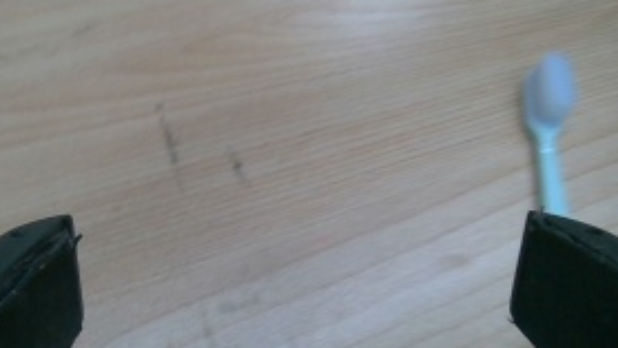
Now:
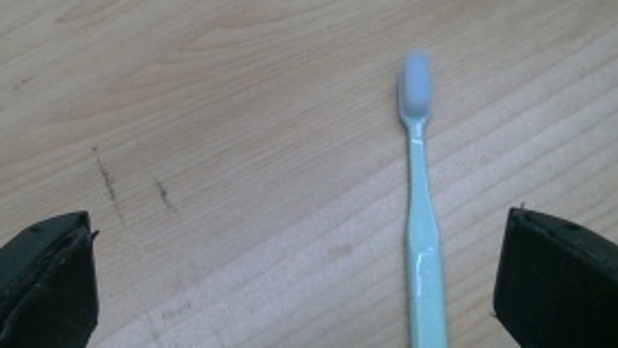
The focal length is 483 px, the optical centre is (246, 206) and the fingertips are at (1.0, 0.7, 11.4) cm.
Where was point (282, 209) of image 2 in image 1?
[382, 204]
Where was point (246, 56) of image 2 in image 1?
[346, 40]
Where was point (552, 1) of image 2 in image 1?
out of view
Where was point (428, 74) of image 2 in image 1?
[570, 79]
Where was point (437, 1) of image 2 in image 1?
[561, 19]
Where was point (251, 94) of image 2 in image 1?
[350, 78]
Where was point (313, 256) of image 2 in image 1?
[419, 262]
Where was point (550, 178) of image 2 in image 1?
out of view
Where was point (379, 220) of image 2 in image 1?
[503, 233]
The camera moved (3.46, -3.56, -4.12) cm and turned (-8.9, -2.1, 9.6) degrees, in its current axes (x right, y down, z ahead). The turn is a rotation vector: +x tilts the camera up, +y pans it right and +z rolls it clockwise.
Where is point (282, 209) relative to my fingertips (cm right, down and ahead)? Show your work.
Same point in image 1: (382, 204)
Lens distortion: small
Corrected for the turn = (382, 204) rotated by (8.9, 2.1, -9.6) degrees = (395, 103)
Disparity in x = 395 - 282 = 113 px
Pixels from centre = 395 - 246 = 149 px
Depth = (focal length * move right - pixels from centre * move ahead) / disparity = (483 * 3.46 - 149 * (-4.12)) / 113 = (1671.18 - (-613.88)) / 113 = 2285.06 / 113 = 20.2 cm
Right of the camera = (x - centre x) * depth / focal length = (282 - 246) * 20.2 / 483 = 1.5 cm
Down from the camera = (y - centre y) * depth / focal length = (209 - 206) * 20.2 / 483 = 0.1 cm
Offset = (right, down, depth) - fingertips = (1.5, 0.1, 20.2) - (1.0, 0.7, 11.4) = (0.5, -0.6, 8.8) cm
Would closing now pinch that exact spot? no
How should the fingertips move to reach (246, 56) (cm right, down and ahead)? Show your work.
Same point in image 1: (346, 40)
Lens distortion: small
Corrected for the turn = (346, 40) rotated by (8.9, 2.1, -9.6) degrees = (334, -68)
Disparity in y = -68 - 56 = -124 px
Pixels from centre = -68 - 206 = -274 px
Depth = (focal length * move down - pixels from centre * move ahead) / disparity = (483 * (-3.56) - (-274) * (-4.12)) / (-124) = (-1719.48 - 1128.88) / (-124) = -2848.36 / (-124) = 23.0 cm
Right of the camera = (x - centre x) * depth / focal length = (246 - 246) * 23.0 / 483 = 0.0 cm
Down from the camera = (y - centre y) * depth / focal length = (56 - 206) * 23.0 / 483 = -7.1 cm
Offset = (right, down, depth) - fingertips = (0.0, -7.1, 23.0) - (1.0, 0.7, 11.4) = (-1.0, -7.8, 11.6) cm
Would closing now pinch that exact spot? no
